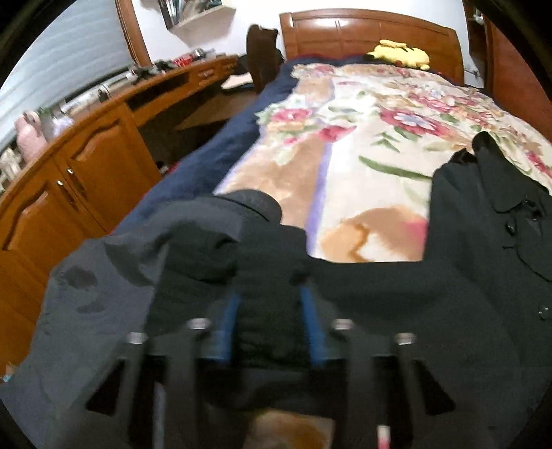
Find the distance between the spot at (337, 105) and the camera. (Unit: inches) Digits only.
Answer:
18.7
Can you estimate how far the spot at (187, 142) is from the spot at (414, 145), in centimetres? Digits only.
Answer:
97.3
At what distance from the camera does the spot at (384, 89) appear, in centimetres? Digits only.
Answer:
56.5
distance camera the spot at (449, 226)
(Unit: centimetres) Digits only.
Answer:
15.2
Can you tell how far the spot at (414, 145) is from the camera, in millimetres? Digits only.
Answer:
281
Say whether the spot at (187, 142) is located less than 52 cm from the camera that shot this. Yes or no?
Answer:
no
